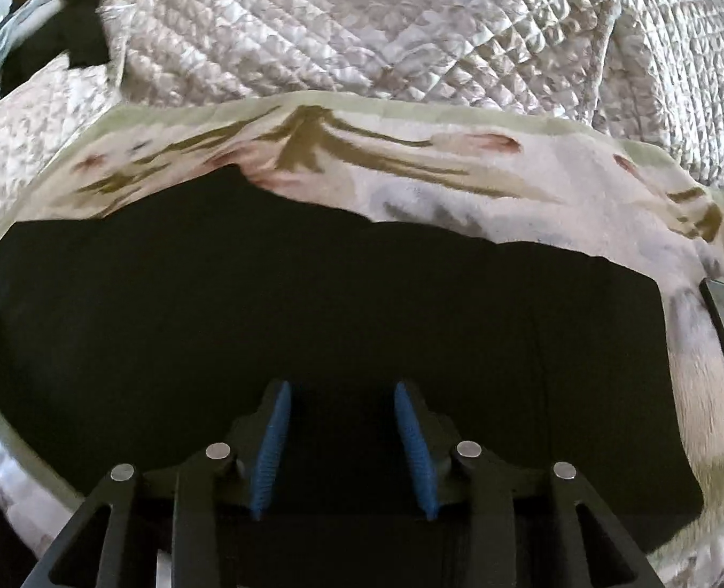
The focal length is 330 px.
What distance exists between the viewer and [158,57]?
1.166ft

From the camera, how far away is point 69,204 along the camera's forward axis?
0.811 feet

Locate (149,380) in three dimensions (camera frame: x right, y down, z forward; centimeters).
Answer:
(-10.2, 4.2, 13.1)

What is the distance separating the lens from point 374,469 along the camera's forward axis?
0.108 m

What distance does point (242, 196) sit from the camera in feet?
0.695

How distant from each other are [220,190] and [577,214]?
284 mm

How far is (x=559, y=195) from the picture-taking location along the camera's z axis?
0.793ft

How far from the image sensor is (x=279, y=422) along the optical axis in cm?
9.7

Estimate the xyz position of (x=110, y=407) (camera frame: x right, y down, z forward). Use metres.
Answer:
(-0.124, 0.056, 0.121)

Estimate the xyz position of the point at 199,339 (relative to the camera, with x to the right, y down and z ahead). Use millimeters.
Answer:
(-79, 22, 146)

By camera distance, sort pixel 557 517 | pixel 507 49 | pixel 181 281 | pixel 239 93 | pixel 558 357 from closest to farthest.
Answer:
pixel 557 517
pixel 558 357
pixel 181 281
pixel 507 49
pixel 239 93

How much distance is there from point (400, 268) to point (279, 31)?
1.395 feet

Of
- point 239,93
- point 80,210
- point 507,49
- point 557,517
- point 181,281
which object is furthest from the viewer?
point 239,93

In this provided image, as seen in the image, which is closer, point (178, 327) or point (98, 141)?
point (178, 327)

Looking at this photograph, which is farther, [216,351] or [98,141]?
[98,141]

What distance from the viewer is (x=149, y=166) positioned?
0.288 metres

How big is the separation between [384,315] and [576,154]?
304mm

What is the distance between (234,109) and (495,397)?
44.9cm

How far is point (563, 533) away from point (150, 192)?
1.173 ft

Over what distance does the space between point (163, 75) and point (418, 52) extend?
405 mm

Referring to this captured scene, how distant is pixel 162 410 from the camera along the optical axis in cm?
12.3

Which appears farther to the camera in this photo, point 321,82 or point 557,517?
point 321,82

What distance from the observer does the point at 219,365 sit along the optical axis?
0.137 metres
